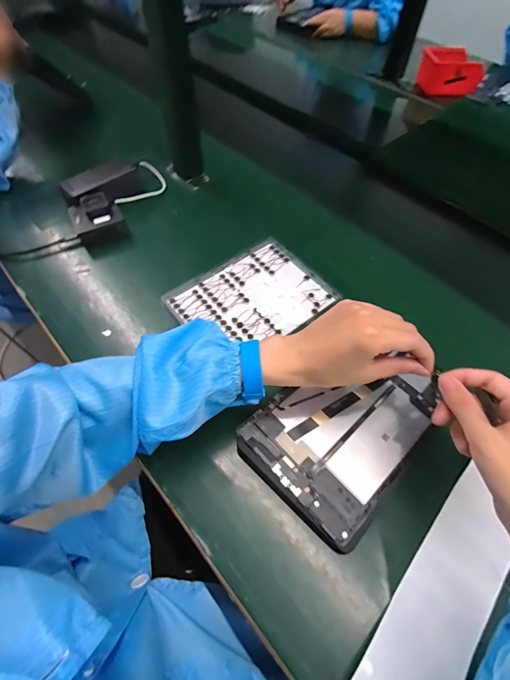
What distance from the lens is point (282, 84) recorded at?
1332 mm

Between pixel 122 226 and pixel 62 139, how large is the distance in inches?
18.83

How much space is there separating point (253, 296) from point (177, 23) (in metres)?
0.399

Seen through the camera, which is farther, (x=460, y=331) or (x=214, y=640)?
(x=460, y=331)

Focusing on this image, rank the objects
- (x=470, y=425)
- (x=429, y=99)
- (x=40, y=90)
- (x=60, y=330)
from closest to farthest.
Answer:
(x=470, y=425)
(x=60, y=330)
(x=40, y=90)
(x=429, y=99)

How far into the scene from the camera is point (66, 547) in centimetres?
45.4

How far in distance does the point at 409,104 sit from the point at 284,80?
610 mm

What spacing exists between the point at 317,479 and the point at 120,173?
59.6 cm

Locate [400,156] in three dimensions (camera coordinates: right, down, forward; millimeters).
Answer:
(290, -366, 660)

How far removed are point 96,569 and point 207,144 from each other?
0.718 m

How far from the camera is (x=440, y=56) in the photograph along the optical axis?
829 mm

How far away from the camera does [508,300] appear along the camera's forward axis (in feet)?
1.995

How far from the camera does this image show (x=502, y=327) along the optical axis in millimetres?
613

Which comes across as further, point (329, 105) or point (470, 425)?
point (329, 105)

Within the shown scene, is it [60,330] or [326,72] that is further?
[326,72]

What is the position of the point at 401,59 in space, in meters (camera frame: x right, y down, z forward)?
(0.394, -0.755, 0.890)

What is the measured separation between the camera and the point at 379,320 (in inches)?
11.19

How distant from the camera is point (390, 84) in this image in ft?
3.053

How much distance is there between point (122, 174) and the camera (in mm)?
597

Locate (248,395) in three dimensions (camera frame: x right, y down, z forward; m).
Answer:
(-0.006, 0.057, 0.339)

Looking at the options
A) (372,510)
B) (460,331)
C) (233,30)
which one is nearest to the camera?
(372,510)

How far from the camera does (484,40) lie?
4.246ft

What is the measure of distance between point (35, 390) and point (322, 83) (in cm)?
150.6
